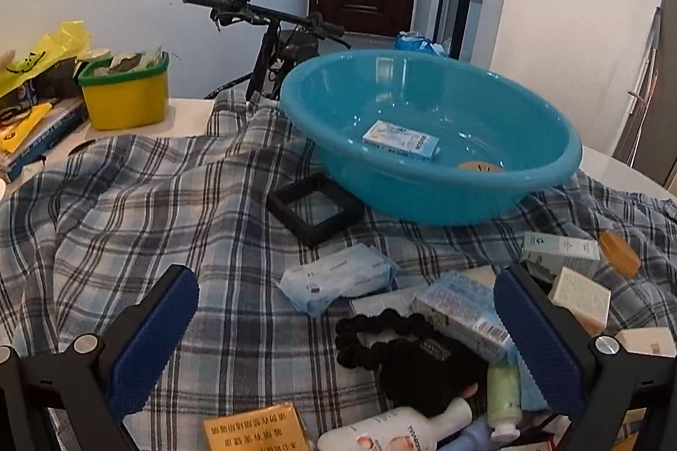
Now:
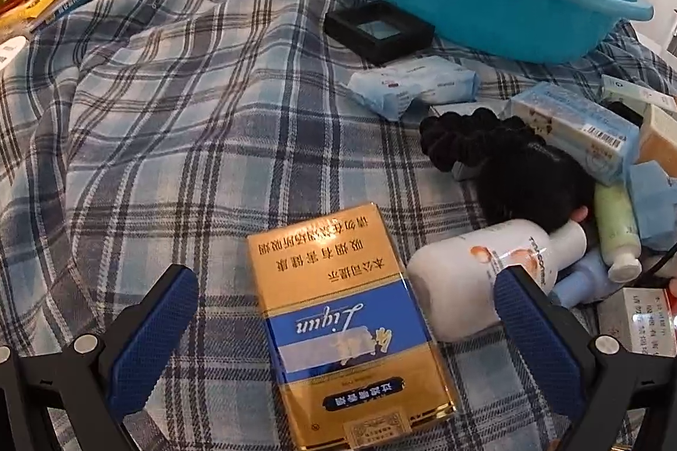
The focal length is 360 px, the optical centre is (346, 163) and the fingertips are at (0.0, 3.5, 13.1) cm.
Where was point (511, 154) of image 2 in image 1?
[401, 360]
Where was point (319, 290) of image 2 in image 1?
out of view
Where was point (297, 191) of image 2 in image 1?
[239, 379]
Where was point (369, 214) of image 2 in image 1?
[287, 410]
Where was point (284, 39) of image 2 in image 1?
[229, 232]
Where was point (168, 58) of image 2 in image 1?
[132, 230]
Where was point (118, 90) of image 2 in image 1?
[91, 261]
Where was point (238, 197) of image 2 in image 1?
[195, 384]
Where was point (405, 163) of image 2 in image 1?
[327, 350]
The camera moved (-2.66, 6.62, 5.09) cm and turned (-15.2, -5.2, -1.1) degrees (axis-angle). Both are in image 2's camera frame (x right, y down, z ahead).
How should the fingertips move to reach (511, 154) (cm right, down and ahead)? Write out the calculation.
Match in image 1: (401, 360)
Lens distortion: too large to triangulate
Depth ≈ 15.1 cm
Right of the camera ≈ 7.5 cm
Down from the camera ≈ -0.4 cm
From the fingertips = (right, down, depth) − fingertips = (7.5, -0.4, 15.1) − (0.0, 3.5, 13.1) = (7.5, -3.9, 2.0) cm
If I closed now, would that point be between the fingertips? no
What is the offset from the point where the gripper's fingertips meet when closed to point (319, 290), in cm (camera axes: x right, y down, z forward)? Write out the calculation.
Match in image 1: out of view, so can't triangulate
Depth ≈ 11.8 cm
Right of the camera = (x − centre x) × depth ÷ focal length = (319 − 346) × 11.8 ÷ 360 = -0.9 cm
Down from the camera = (y − centre y) × depth ÷ focal length = (290 − 163) × 11.8 ÷ 360 = 4.2 cm
From the fingertips = (right, down, depth) − fingertips = (-0.9, 4.2, 11.8) − (0.0, 3.5, 13.1) = (-0.9, 0.7, -1.3) cm
If I closed now, would that point be between the fingertips? yes
